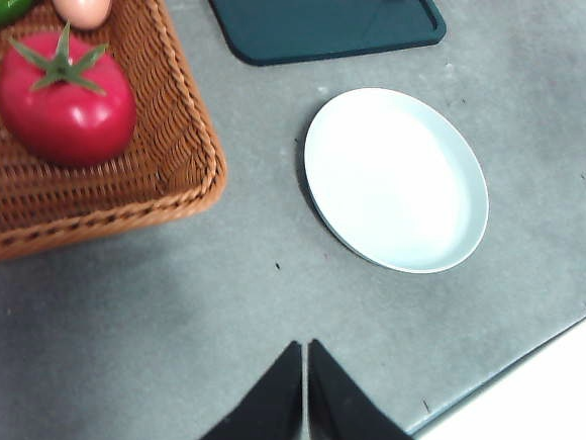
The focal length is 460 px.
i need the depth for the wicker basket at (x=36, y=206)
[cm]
30.9 cm
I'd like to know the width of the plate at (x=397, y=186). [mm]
188 mm
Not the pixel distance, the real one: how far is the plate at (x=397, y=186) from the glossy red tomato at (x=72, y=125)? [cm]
27.5 cm
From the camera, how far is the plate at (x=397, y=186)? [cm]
43.1 cm
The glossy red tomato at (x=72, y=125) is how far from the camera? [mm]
272 mm
